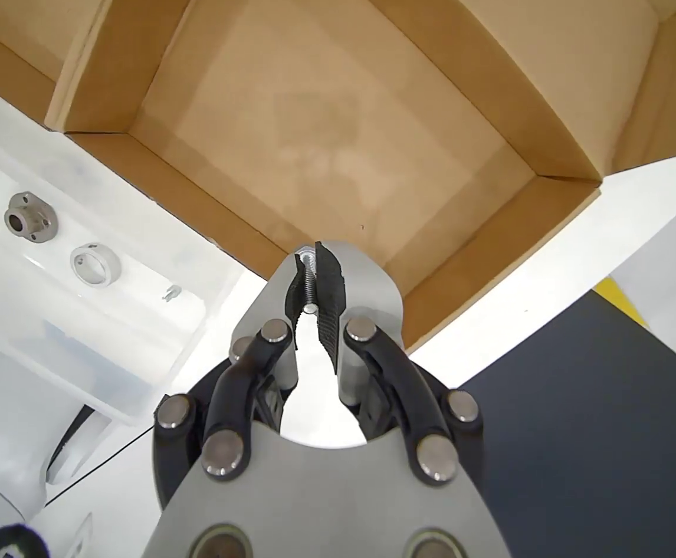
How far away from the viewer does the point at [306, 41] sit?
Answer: The depth is 200 mm.
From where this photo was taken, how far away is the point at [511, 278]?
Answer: About 282 mm.
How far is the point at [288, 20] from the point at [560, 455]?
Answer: That's roughly 1005 mm.
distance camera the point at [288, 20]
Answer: Estimated at 194 mm.
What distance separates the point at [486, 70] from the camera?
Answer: It's roughly 169 mm from the lens.
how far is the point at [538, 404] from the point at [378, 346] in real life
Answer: Approximately 978 mm.
